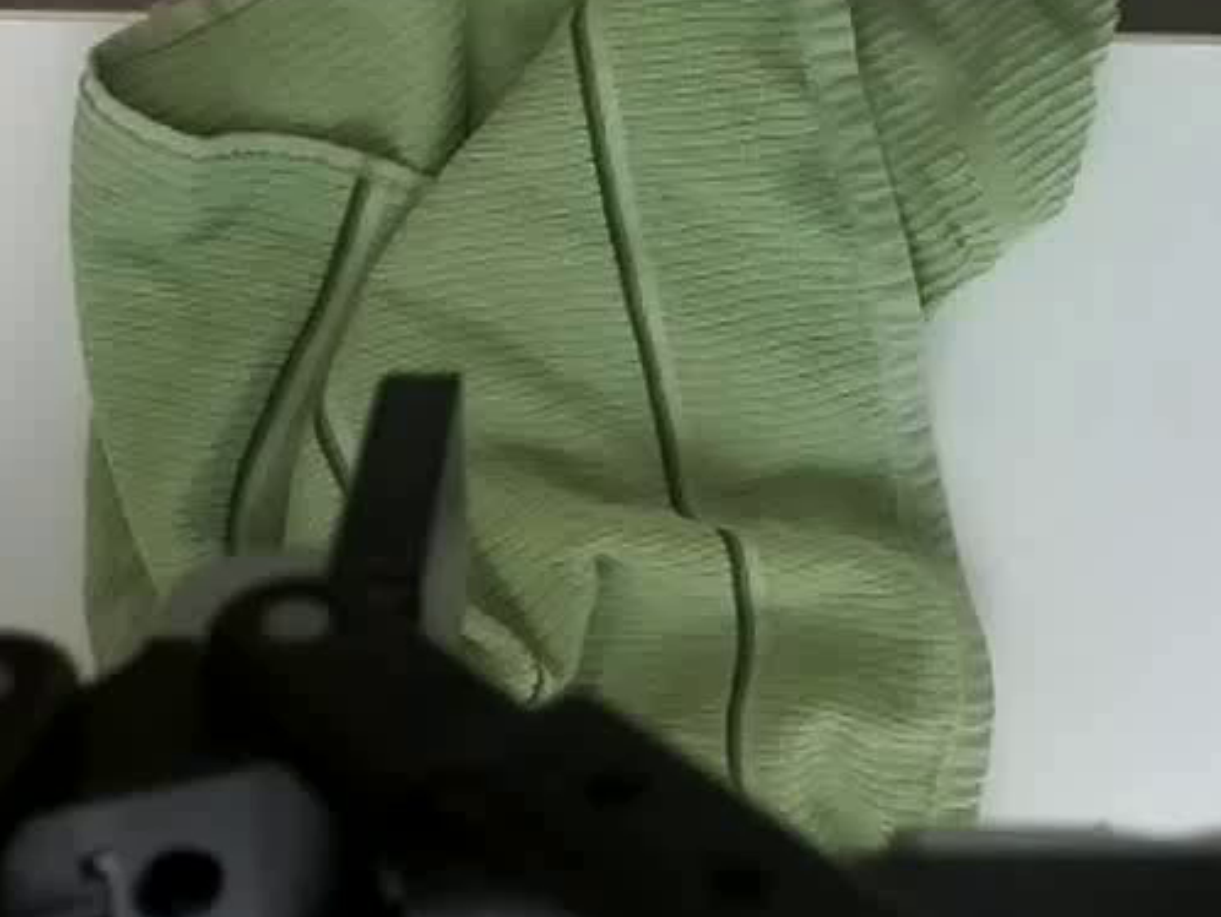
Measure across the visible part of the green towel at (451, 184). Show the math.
Real size ~ 23.0 cm
Edges: (78, 120), (970, 275)
Apparent size = sqrt((970 - 78)**2 + (275 - 120)**2) = 905 px
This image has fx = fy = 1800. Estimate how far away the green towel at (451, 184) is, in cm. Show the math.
Distance from the camera = focal length * real size / apparent size = 1800 * 23.0 / 905 = 45.7 cm
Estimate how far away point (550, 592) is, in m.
0.468
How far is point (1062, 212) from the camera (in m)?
0.487
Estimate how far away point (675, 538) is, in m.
0.466
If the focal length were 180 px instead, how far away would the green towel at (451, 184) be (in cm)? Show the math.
Distance from the camera = focal length * real size / apparent size = 180 * 23.0 / 905 = 4.6 cm
